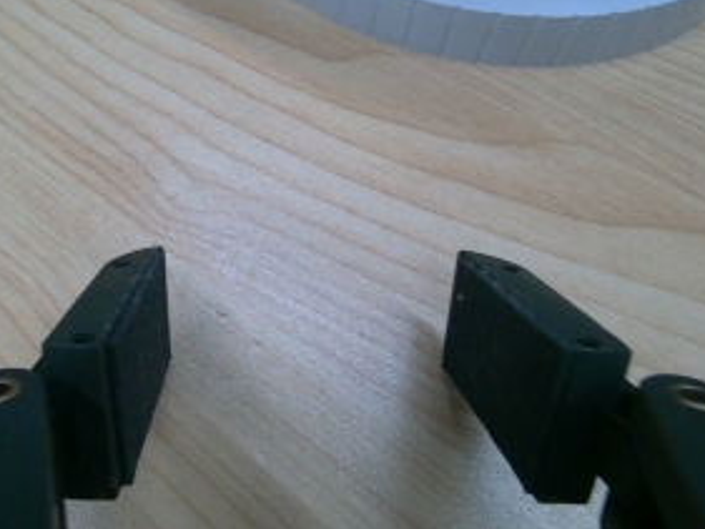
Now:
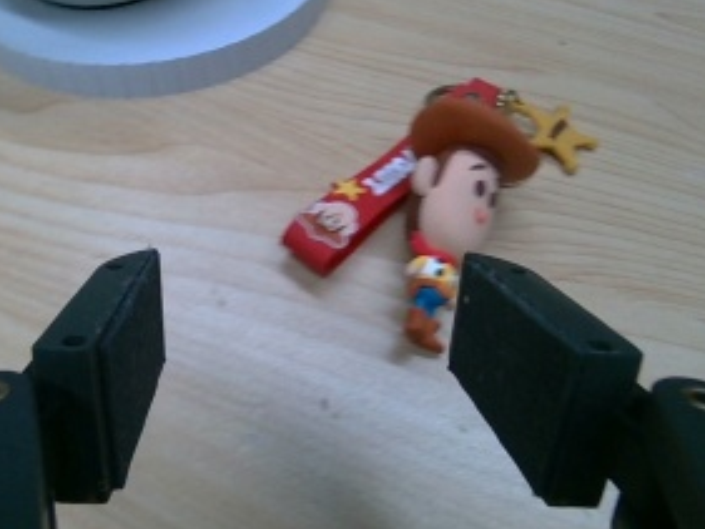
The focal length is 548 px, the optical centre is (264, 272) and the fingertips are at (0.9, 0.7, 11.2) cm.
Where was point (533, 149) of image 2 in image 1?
out of view
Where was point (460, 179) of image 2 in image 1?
out of view
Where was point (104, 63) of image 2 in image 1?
[467, 8]
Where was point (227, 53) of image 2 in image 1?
[637, 20]
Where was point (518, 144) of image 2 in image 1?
out of view
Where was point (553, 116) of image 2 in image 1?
out of view
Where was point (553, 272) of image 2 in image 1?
out of view
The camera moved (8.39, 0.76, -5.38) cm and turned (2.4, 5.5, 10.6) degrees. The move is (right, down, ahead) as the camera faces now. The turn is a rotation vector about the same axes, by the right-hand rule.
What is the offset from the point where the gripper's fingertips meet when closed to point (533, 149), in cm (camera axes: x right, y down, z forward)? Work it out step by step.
Match in image 1: out of view, so can't triangulate
Depth ~ 15.5 cm
Right of the camera = (x - centre x) * depth / focal length = (533 - 264) * 15.5 / 548 = 7.6 cm
Down from the camera = (y - centre y) * depth / focal length = (149 - 272) * 15.5 / 548 = -3.5 cm
Offset = (right, down, depth) - fingertips = (7.6, -3.5, 15.5) - (0.9, 0.7, 11.2) = (6.7, -4.2, 4.3) cm
Between the fingers? no
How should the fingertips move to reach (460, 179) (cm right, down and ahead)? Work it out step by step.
Match in image 1: out of view, so can't triangulate
Depth ~ 15.4 cm
Right of the camera = (x - centre x) * depth / focal length = (460 - 264) * 15.4 / 548 = 5.5 cm
Down from the camera = (y - centre y) * depth / focal length = (179 - 272) * 15.4 / 548 = -2.6 cm
Offset = (right, down, depth) - fingertips = (5.5, -2.6, 15.4) - (0.9, 0.7, 11.2) = (4.6, -3.3, 4.2) cm
Between the fingers? no
